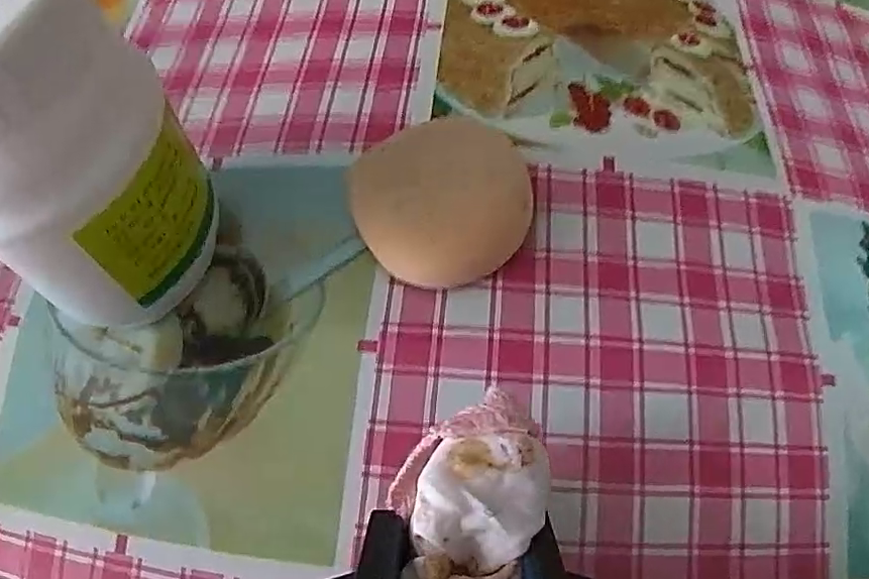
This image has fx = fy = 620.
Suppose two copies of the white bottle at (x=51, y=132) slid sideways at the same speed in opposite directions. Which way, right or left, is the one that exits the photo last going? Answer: right
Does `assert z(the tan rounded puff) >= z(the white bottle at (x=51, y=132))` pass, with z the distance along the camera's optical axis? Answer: yes
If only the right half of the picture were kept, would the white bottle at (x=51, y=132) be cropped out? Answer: yes
